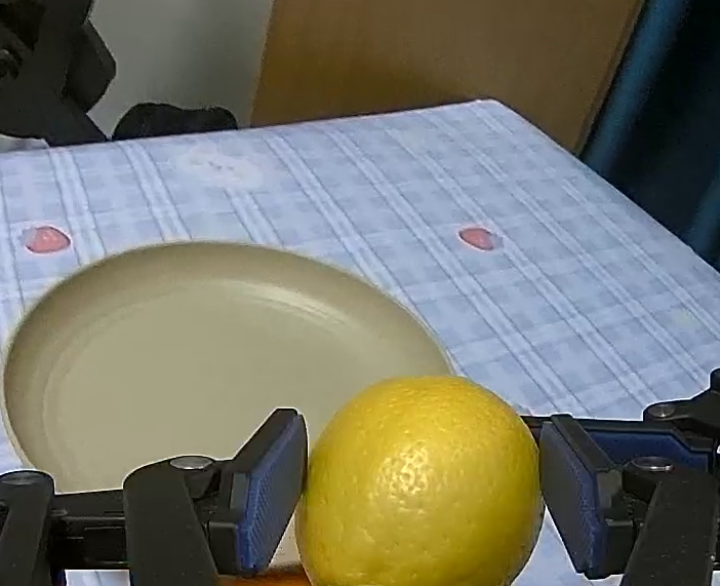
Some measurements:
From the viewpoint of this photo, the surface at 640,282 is 0.493 meters away.
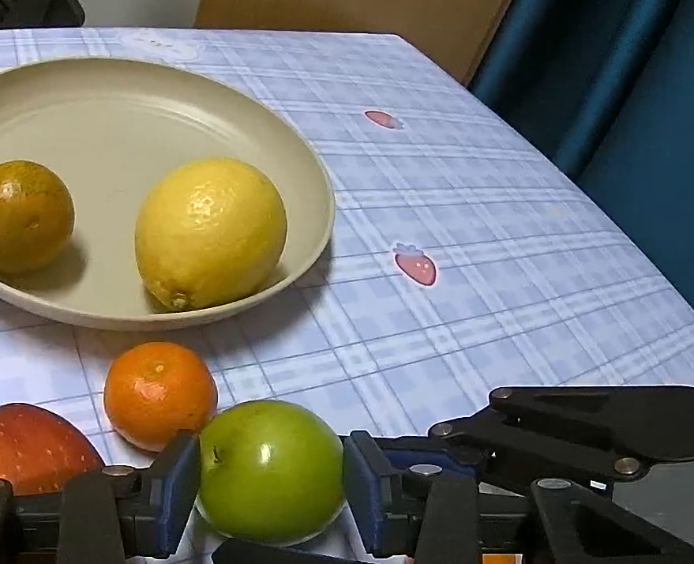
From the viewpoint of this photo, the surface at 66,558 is 0.066 meters away.
